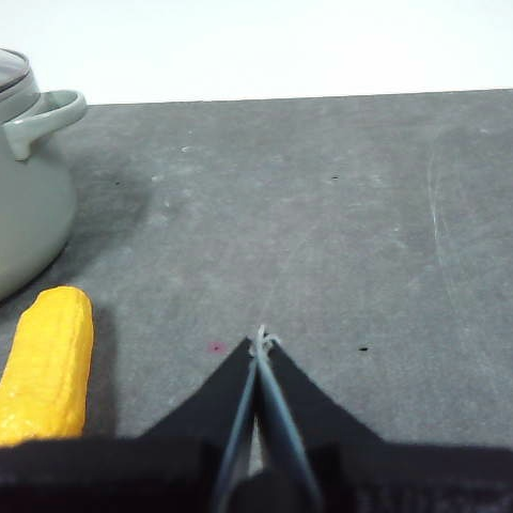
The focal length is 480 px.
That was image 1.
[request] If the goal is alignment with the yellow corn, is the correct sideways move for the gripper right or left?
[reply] left
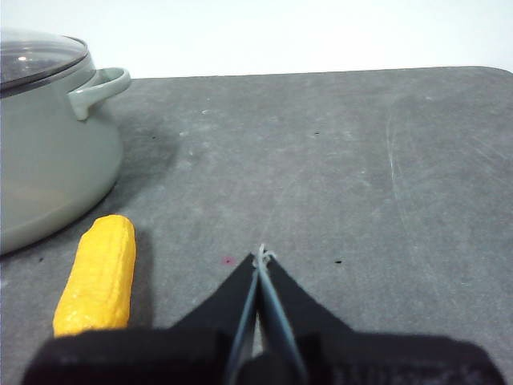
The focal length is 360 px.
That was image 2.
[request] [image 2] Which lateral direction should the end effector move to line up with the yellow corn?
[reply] left
